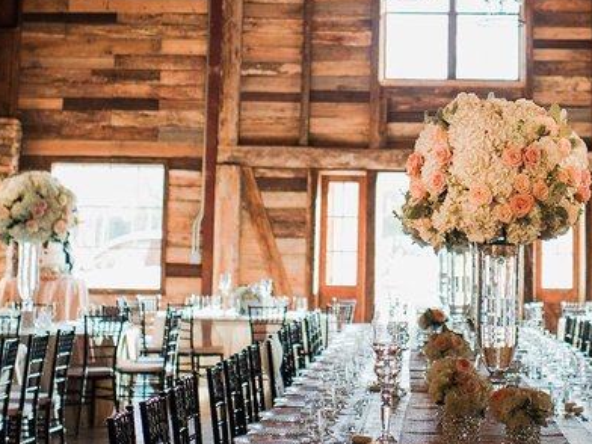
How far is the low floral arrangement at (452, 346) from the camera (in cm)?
537.9
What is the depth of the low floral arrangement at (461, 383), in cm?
424.6
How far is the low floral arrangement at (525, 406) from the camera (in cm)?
423.0
